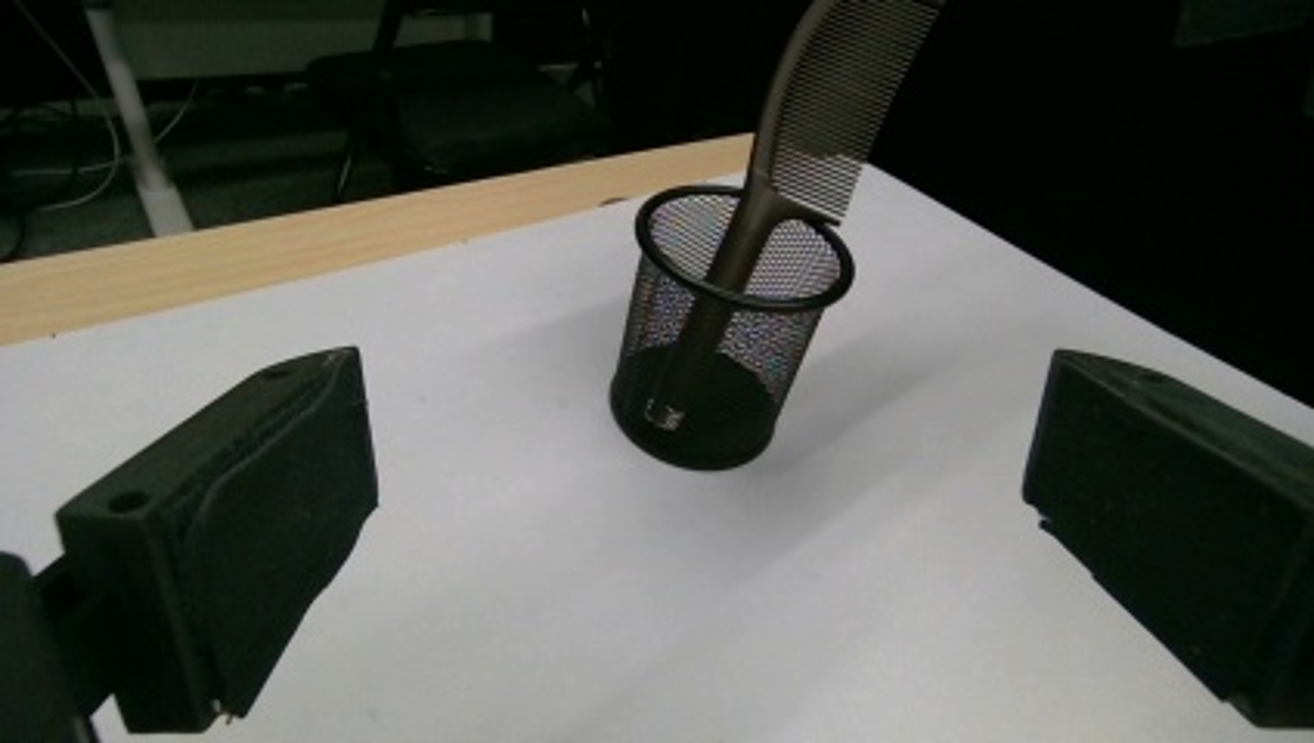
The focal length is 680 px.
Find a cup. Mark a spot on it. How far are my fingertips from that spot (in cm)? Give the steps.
Where the fingertips would meet: pixel (717, 384), depth ≈ 11.2 cm
Cup: pixel (729, 332), depth ≈ 25.3 cm
Forward = object depth - fingertip depth = 25.3 - 11.2 = 14.1 cm
Right of the fingertips ≈ 1.7 cm
Down from the fingertips ≈ -1.7 cm
Straight-line distance = sqrt(forward^2 + right^2 + down^2) = sqrt(14.1^2 + 1.7^2 + (-1.7)^2) = 14.3 cm
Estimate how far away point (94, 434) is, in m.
0.263
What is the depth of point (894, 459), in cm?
33.4
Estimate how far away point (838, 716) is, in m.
0.235
